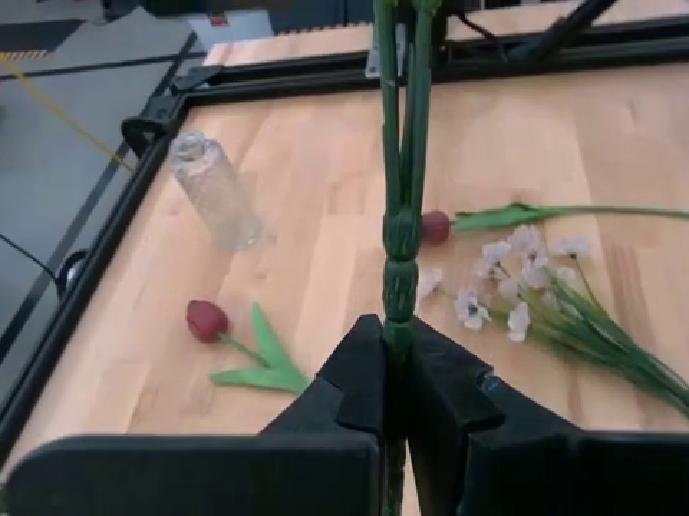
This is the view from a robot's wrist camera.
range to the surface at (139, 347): 46.7 centimetres
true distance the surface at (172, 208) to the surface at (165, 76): 237.1 centimetres
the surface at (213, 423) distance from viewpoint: 40.4 centimetres
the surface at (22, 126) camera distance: 259.2 centimetres
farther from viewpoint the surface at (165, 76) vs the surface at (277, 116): the surface at (165, 76)
